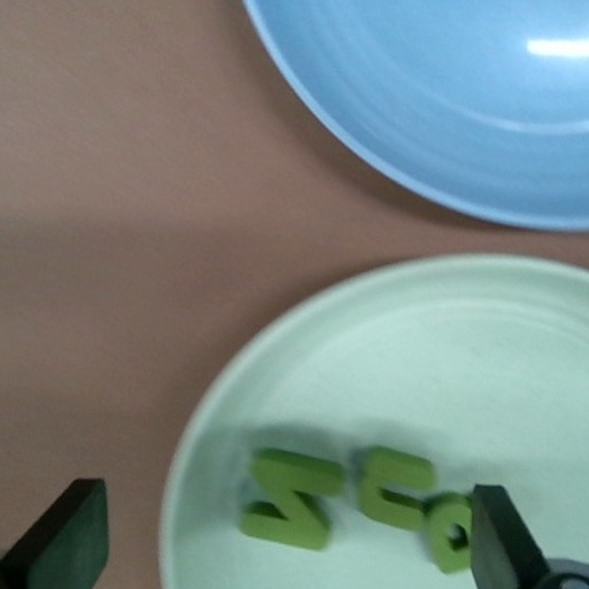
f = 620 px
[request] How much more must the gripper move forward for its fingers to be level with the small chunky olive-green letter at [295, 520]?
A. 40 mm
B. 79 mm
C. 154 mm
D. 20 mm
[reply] A
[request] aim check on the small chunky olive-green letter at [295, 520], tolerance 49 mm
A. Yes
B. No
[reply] A
